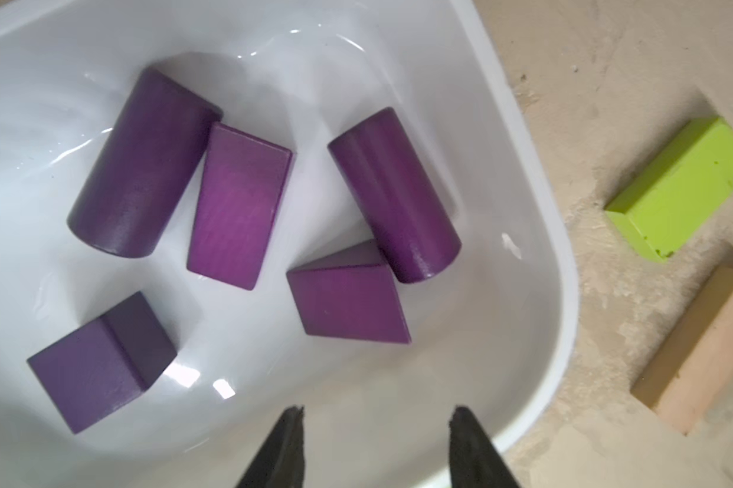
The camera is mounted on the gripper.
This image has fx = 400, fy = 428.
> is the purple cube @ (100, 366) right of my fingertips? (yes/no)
no
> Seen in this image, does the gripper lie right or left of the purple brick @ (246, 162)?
right
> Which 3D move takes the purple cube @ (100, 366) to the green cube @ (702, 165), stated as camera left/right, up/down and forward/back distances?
right: 23.9 centimetres, up: 6.9 centimetres, forward: 3.7 centimetres
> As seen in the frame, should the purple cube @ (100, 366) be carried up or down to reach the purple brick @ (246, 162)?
up
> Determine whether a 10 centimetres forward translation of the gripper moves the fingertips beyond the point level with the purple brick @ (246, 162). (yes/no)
yes
